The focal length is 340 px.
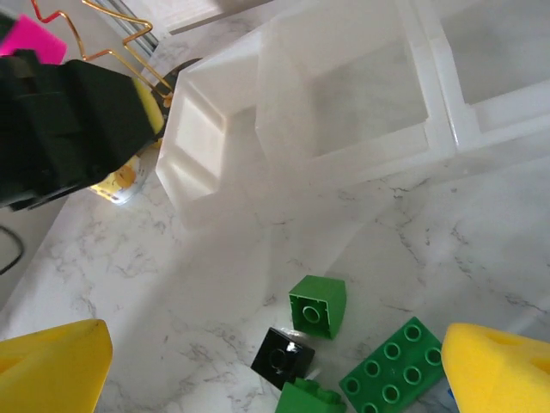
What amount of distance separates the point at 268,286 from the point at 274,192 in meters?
0.08

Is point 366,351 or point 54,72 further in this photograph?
point 366,351

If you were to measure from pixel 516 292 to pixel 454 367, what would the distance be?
14.5 centimetres

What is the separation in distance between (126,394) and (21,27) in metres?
0.43

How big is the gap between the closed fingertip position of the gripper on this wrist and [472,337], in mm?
49

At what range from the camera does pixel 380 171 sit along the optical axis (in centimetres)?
24.8

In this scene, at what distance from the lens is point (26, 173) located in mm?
161

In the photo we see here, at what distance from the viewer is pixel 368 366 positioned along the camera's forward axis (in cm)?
20.2

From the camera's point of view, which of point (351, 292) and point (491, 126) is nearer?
point (491, 126)

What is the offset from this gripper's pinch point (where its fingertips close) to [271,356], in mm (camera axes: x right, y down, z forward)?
(-3, 67, 142)

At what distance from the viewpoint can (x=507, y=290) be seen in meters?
0.20

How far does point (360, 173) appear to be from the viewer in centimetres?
25.3

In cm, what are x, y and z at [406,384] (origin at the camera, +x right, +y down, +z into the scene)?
(7.4, 9.8, 18.8)

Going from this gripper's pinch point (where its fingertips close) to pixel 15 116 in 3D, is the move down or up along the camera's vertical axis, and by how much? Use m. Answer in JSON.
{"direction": "up", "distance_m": 0.079}

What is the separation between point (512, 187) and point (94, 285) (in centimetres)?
44.4

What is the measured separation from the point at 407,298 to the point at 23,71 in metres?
0.25

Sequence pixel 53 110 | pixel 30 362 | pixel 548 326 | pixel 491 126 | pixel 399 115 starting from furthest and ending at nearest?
1. pixel 399 115
2. pixel 491 126
3. pixel 548 326
4. pixel 53 110
5. pixel 30 362

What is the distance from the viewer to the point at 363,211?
0.903 feet

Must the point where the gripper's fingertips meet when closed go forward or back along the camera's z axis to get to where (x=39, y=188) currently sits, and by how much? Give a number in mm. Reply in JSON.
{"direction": "forward", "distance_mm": 74}

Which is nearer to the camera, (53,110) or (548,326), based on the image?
(53,110)

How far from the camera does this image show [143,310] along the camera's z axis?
35.4 cm

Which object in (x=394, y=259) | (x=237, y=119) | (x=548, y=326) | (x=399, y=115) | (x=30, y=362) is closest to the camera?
(x=30, y=362)

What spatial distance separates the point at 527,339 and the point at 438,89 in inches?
7.02

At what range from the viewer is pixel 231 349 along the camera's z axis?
27.9cm

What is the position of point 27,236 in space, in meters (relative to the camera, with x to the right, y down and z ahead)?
(-0.431, 0.047, 0.585)

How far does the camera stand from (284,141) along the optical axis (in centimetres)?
26.3

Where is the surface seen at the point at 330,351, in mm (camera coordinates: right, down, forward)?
(39, 100, 238)
